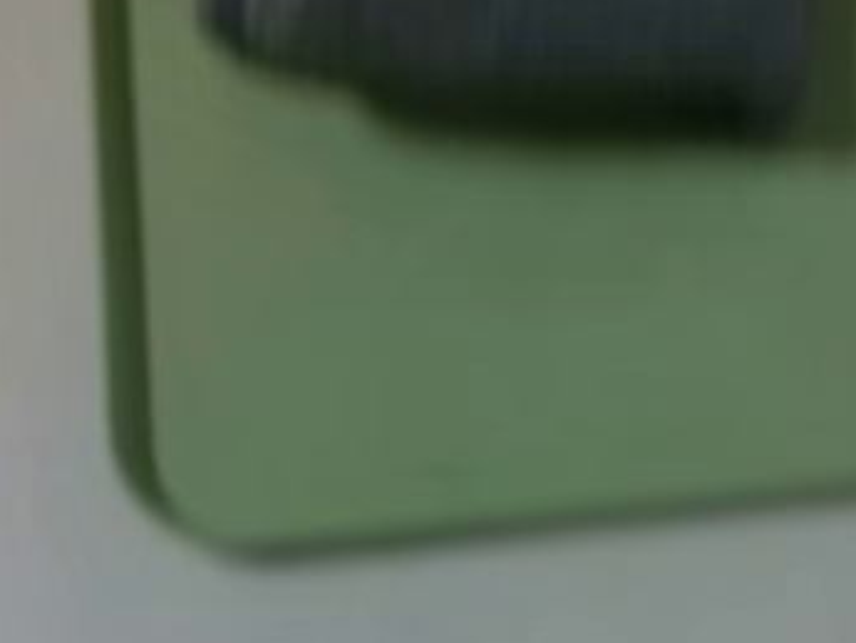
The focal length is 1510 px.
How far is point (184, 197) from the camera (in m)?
0.418
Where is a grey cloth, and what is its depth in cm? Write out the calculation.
Position in the image: (450, 21)
Opposite edges: (217, 31), (815, 31)
Size in the image = 815 − 217 = 598 px
Real size ≈ 16.1 cm
Depth = focal length × real size / size in the image = 1510 × 16.1 / 598 = 40.7 cm
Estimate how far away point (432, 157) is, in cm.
42.0
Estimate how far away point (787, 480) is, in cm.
39.8
